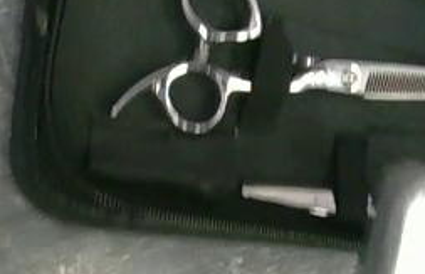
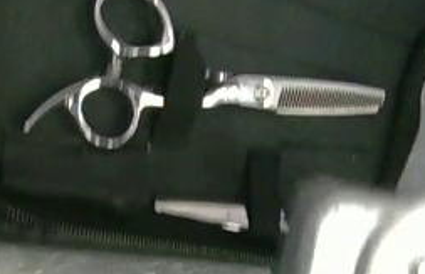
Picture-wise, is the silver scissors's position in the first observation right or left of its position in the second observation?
Right.

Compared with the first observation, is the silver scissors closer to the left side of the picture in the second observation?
Yes.

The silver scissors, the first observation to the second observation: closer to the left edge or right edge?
Left edge.

